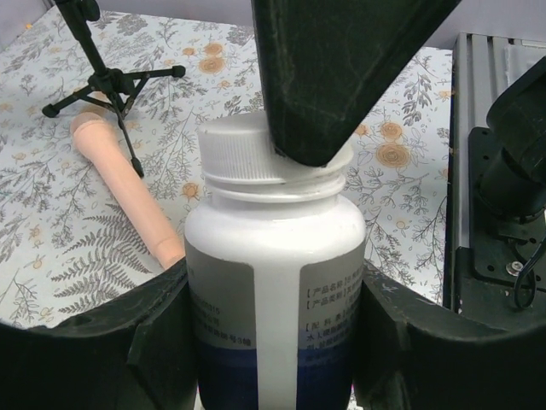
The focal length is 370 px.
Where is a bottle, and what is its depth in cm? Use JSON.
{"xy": [275, 256], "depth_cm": 8.0}
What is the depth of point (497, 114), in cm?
30.4
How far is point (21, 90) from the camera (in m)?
0.537
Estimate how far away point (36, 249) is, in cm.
38.5
